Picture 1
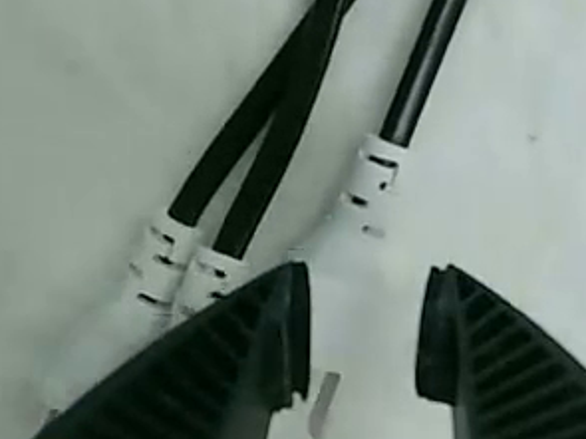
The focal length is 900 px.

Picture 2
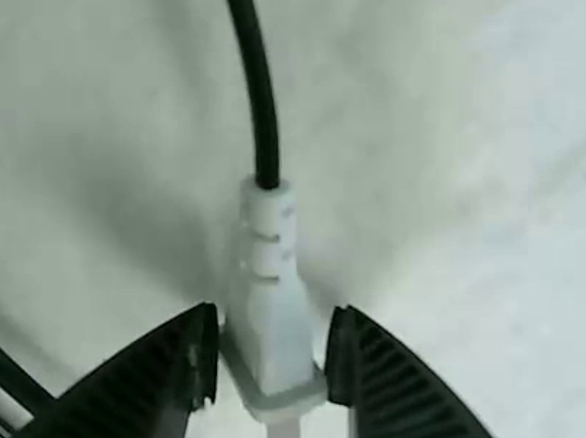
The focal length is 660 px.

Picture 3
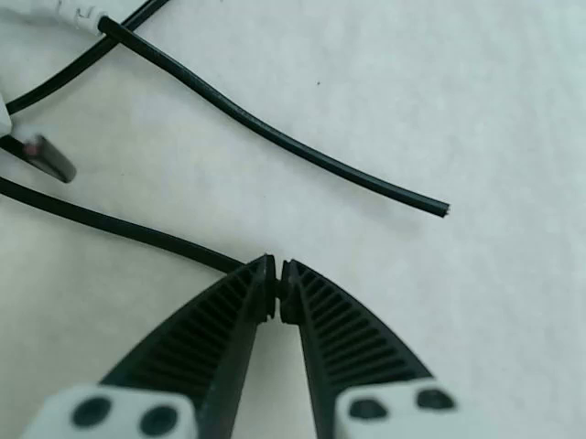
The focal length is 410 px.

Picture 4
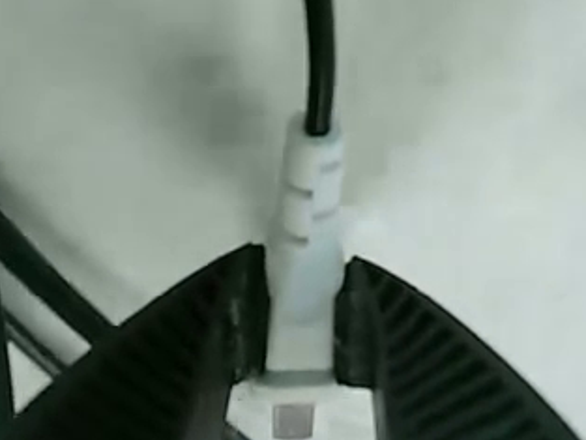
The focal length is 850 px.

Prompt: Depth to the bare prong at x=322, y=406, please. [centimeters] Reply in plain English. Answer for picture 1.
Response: The distance between the lens and the bare prong at x=322, y=406 is 16.6 cm.

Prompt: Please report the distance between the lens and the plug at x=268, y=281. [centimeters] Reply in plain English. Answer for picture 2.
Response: Relative to the camera, the plug at x=268, y=281 sits at a depth of 10.9 cm.

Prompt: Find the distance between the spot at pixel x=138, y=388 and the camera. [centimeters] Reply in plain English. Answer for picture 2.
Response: Looking through the camera, the spot at pixel x=138, y=388 is about 10.3 cm away.

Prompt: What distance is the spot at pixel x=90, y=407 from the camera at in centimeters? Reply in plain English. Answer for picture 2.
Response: The z-distance from the camera to the spot at pixel x=90, y=407 is 9.8 cm.

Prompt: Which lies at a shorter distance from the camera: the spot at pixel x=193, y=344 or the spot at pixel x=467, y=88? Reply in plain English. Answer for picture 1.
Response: Comparing how far the spot at pixel x=193, y=344 and the spot at pixel x=467, y=88 are from the camera, the nearer is the spot at pixel x=193, y=344.

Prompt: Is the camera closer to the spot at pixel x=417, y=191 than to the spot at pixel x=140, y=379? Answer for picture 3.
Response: no

